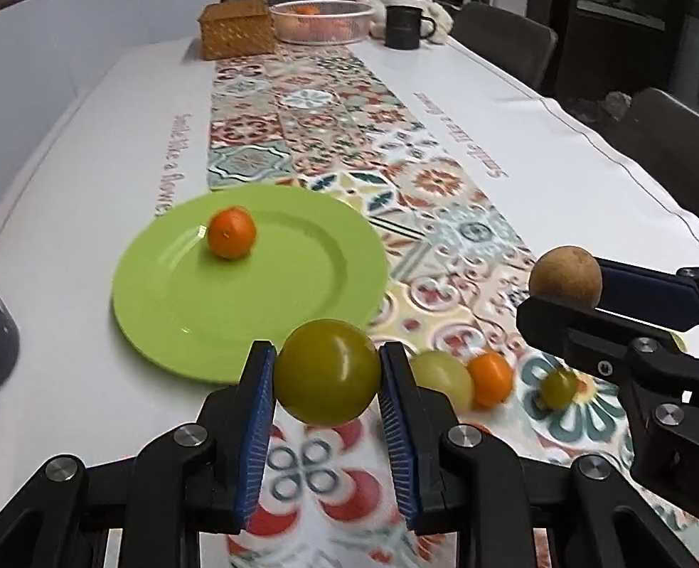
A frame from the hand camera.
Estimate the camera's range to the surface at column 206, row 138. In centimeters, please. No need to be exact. 53 centimeters
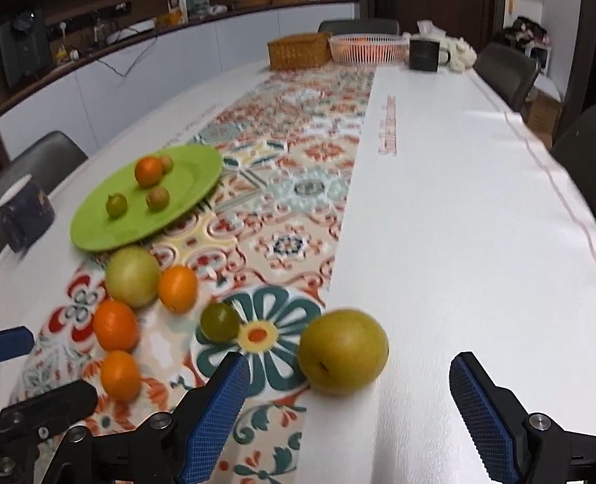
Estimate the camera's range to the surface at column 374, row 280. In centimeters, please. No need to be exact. 24 centimeters
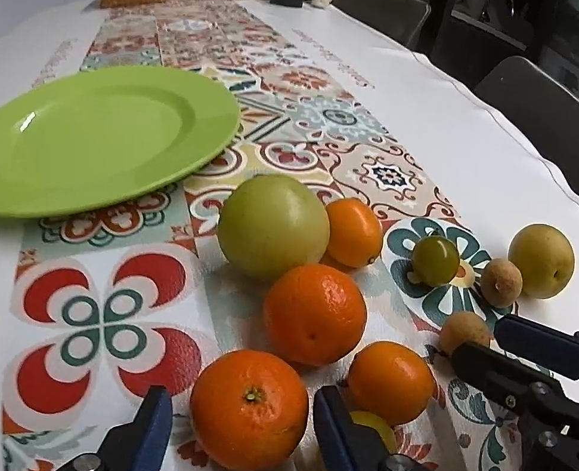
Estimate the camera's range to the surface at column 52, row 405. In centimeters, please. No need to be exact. 11 centimeters
